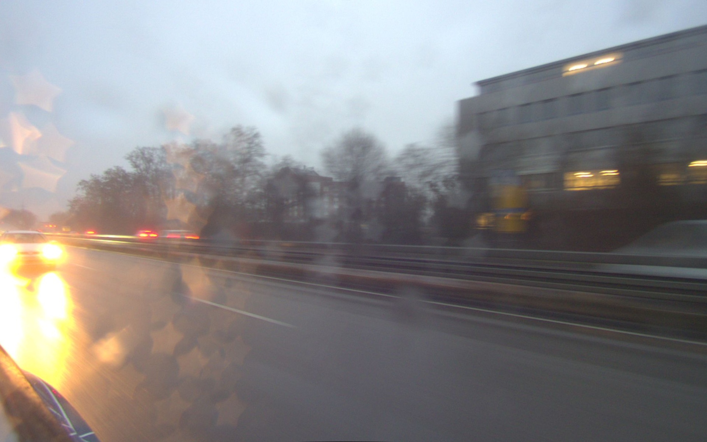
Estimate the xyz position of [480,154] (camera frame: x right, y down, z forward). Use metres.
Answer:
(10.67, -5.12, 29.64)

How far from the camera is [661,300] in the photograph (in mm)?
6365

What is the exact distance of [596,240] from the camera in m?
23.2

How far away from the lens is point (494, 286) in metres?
9.06

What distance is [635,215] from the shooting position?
72.3ft

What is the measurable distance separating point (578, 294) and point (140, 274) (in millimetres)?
13105

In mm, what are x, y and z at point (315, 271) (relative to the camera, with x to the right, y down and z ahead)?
(-1257, 1935, 14182)

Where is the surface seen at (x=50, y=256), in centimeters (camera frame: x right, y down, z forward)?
(-1258, 150, 1554)

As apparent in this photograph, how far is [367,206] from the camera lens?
34555 millimetres

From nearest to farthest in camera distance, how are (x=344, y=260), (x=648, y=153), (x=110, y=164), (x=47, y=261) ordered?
(x=110, y=164), (x=344, y=260), (x=47, y=261), (x=648, y=153)

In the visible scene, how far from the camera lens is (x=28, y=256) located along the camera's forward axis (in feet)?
50.0

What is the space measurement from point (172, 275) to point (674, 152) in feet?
87.8

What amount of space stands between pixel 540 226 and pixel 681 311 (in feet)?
69.3

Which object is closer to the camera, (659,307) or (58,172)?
(58,172)

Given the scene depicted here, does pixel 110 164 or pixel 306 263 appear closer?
pixel 110 164

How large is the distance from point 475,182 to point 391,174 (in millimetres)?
7864

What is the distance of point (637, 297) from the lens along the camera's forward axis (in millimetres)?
6493

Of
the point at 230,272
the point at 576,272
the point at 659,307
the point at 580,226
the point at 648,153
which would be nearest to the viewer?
the point at 659,307

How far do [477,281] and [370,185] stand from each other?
31.6 m

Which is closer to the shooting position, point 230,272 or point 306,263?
point 306,263

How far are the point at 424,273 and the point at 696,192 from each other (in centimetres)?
2109

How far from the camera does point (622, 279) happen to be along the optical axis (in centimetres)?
656

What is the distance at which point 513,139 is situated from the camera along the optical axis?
99.1ft
